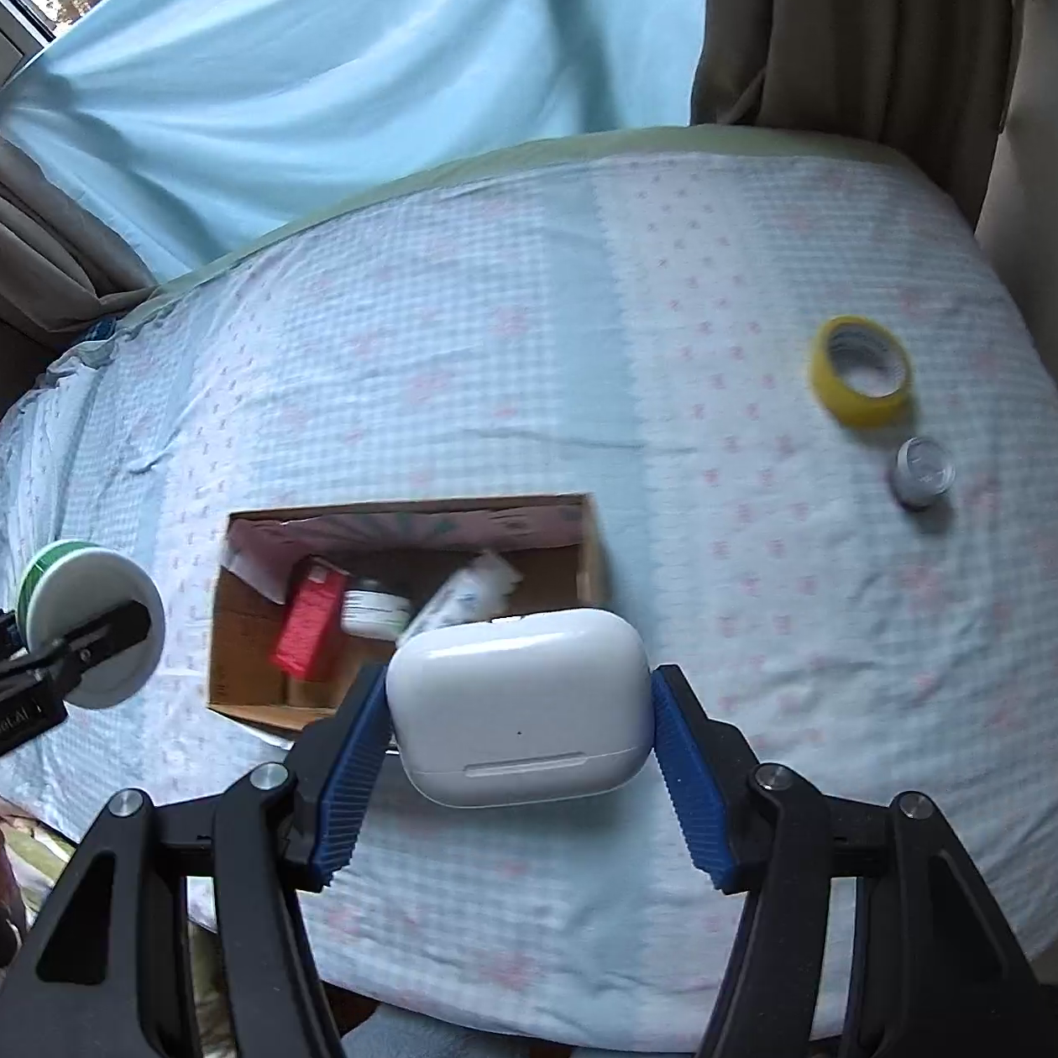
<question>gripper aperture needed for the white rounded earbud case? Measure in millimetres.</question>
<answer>54 millimeters</answer>
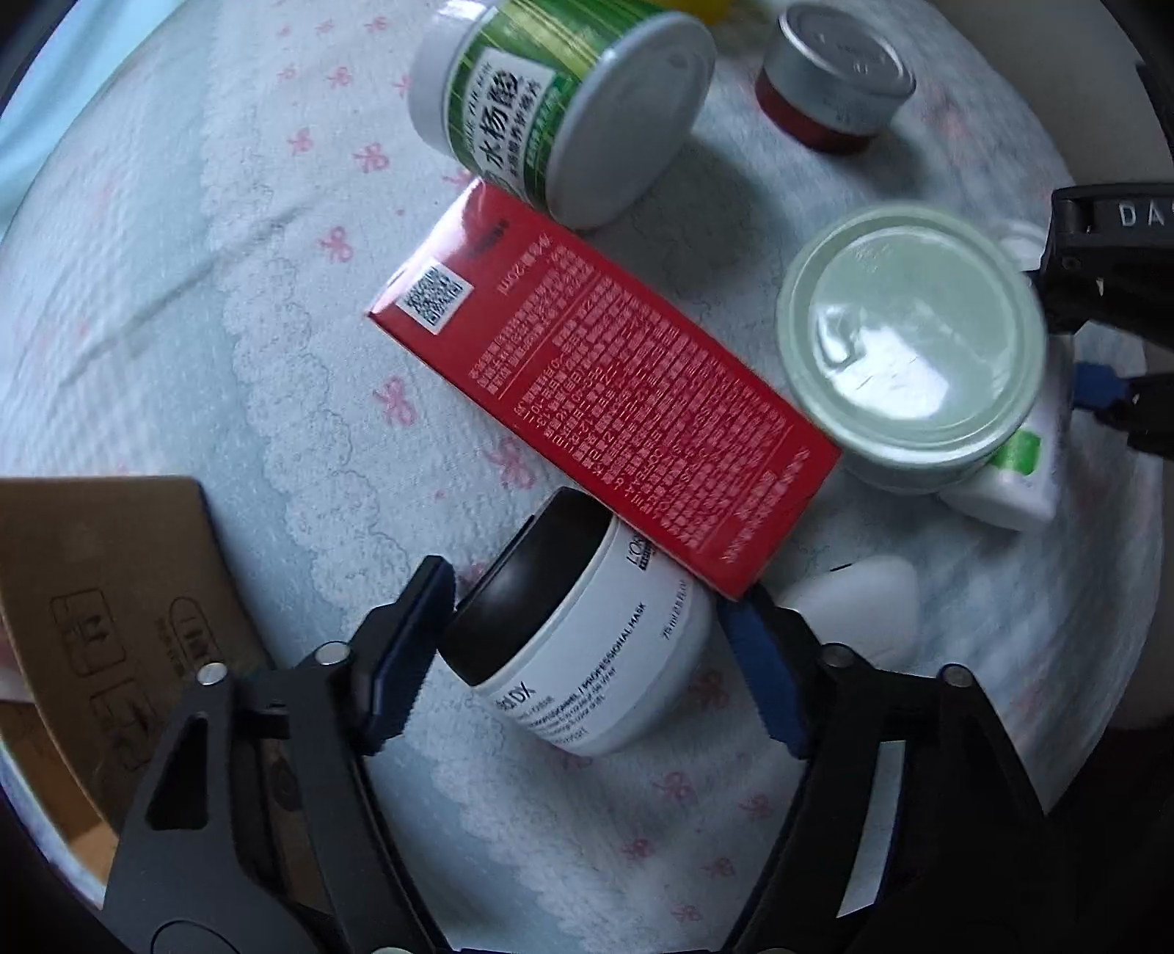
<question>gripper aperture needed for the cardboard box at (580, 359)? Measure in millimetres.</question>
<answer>38 millimeters</answer>
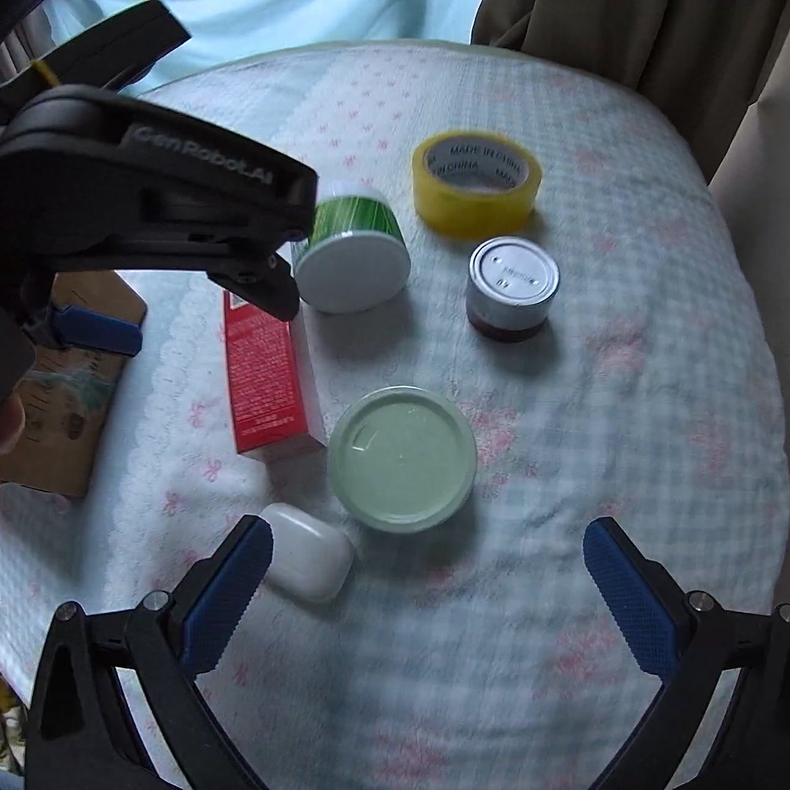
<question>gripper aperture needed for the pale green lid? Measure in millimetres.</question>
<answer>66 millimeters</answer>
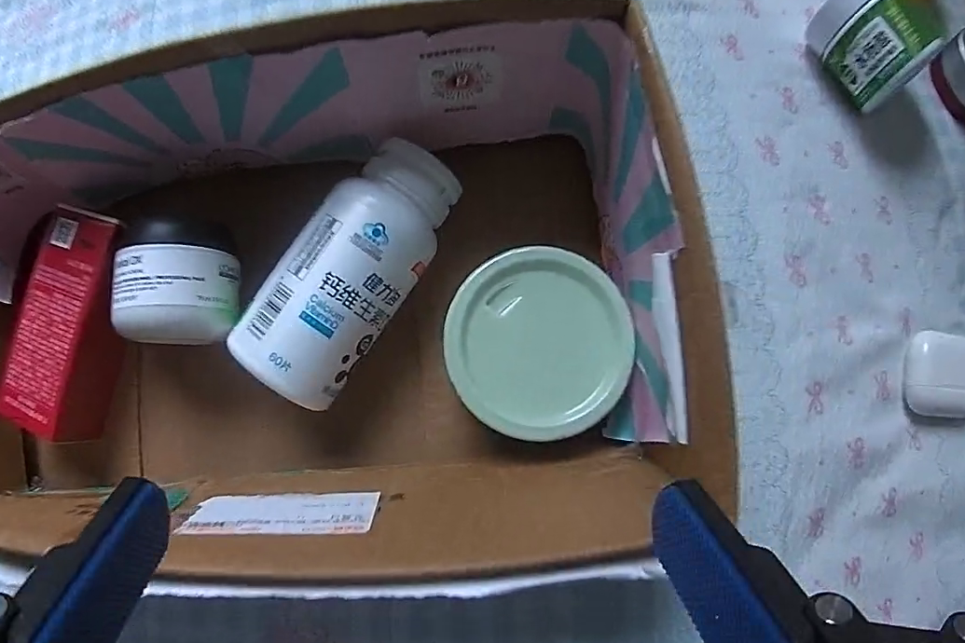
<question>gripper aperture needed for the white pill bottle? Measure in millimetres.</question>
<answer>44 millimeters</answer>
